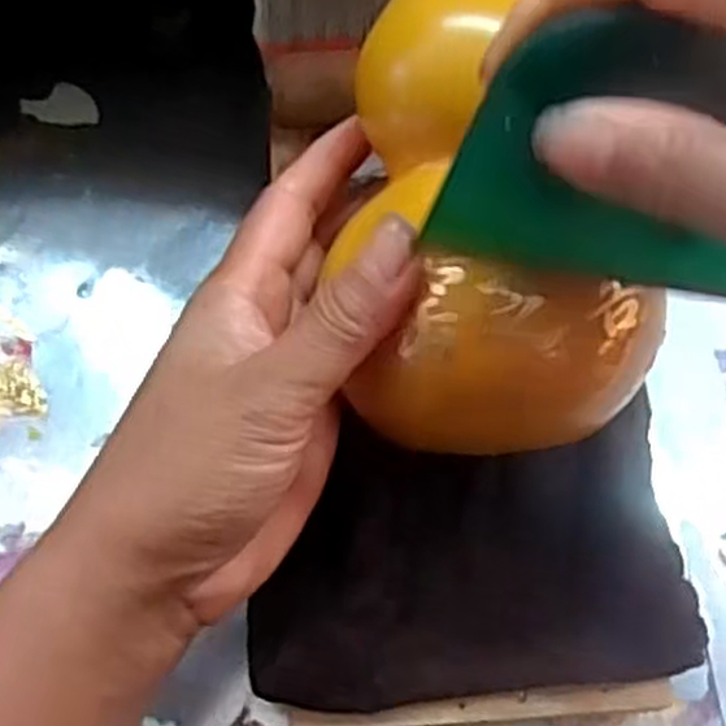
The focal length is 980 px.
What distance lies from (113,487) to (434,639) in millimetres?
114

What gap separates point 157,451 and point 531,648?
0.137m

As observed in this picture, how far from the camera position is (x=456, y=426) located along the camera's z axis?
27.8 centimetres

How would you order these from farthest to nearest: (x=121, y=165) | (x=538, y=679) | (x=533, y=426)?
(x=121, y=165) → (x=538, y=679) → (x=533, y=426)

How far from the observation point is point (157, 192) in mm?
429

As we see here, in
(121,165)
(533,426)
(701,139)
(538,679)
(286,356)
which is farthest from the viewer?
(121,165)

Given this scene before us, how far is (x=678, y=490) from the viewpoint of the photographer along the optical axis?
367mm

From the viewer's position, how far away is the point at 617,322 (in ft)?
0.839

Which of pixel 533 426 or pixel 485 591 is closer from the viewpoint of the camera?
pixel 533 426

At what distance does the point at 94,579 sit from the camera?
0.248 metres

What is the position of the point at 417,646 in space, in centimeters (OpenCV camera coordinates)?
(1.7, 8.8, 30.2)

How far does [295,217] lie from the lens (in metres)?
0.293

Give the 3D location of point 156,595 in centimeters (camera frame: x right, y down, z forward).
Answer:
(-5.3, 6.0, 25.5)

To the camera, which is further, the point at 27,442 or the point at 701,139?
the point at 27,442

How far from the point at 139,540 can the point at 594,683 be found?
15.1 centimetres

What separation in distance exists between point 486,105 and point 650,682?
7.56 inches

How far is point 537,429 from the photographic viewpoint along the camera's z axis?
27.4cm

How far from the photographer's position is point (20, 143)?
1.388 feet

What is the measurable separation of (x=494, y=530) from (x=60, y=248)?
0.215m

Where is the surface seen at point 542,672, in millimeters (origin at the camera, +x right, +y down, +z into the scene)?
(56, 97, 304)

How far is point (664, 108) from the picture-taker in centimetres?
19.8

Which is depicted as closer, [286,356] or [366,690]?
[286,356]

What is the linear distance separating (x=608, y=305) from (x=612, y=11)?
8.1 cm
